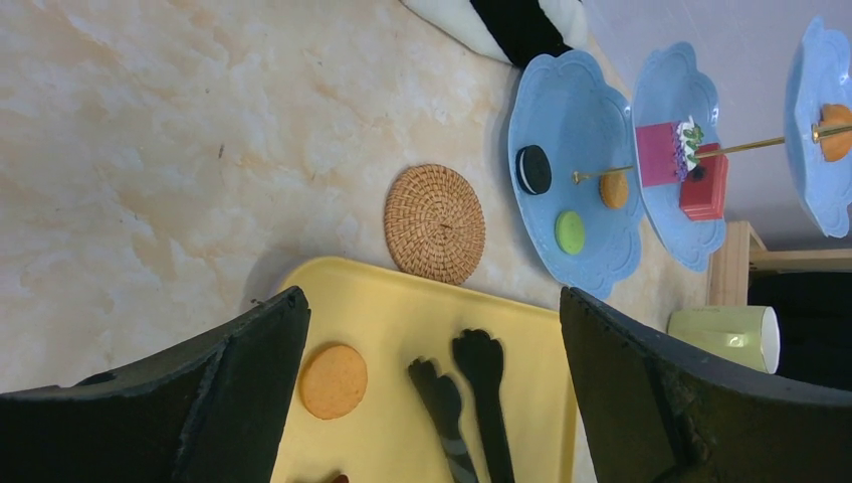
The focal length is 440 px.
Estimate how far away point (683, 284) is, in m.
0.649
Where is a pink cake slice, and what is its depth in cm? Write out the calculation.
Pixel: (655, 136)
Edges: (656, 124), (662, 185)
Size in pixels = √((662 - 656)² + (185 - 124)²) = 61 px
Physical size ≈ 4.6 cm
Distance from the camera = focal length · physical size / size in pixels = 440 · 4.6 / 61 = 33.2 cm
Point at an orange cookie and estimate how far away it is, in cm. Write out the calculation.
Pixel: (333, 382)
Edges: (333, 345), (333, 418)
Size in pixels = 418 - 345 = 73 px
Physical size ≈ 4.2 cm
Distance from the camera = focal length · physical size / size in pixels = 440 · 4.2 / 73 = 25.3 cm
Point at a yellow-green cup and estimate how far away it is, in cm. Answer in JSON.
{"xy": [731, 331], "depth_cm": 52.5}
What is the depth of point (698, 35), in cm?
52.3
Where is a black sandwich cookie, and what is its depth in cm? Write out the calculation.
Pixel: (534, 175)
Edges: (534, 145), (534, 194)
Size in pixels = 194 - 145 = 49 px
Physical size ≈ 4.6 cm
Distance from the camera = focal length · physical size / size in pixels = 440 · 4.6 / 49 = 41.3 cm
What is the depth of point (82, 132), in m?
0.203
